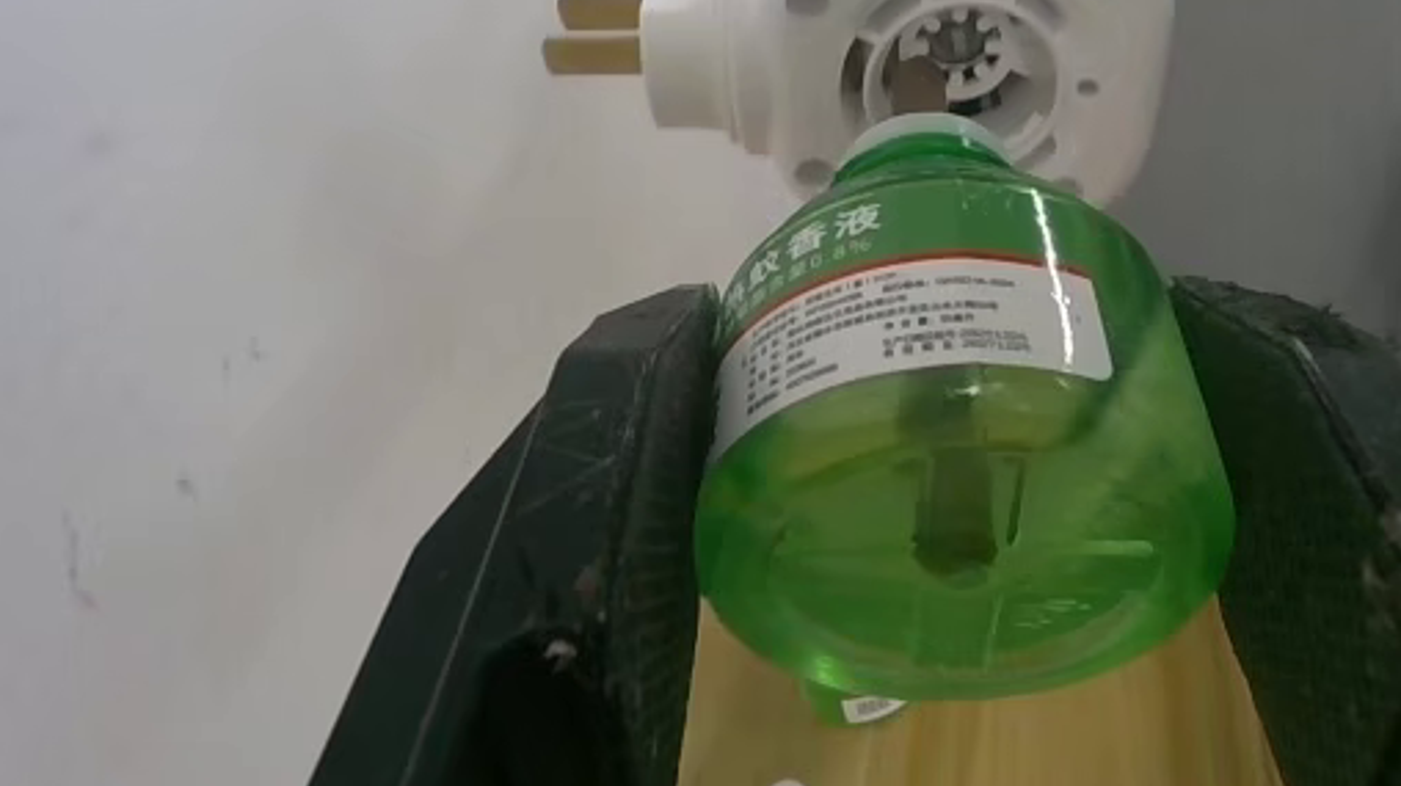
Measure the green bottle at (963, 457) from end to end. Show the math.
Actual size: about 5.4 cm
Edges: (963, 119), (963, 696)
Size in the image = 696 - 119 = 577 px
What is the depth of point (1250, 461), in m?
0.08
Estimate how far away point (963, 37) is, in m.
0.14
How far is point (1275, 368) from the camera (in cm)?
7.6
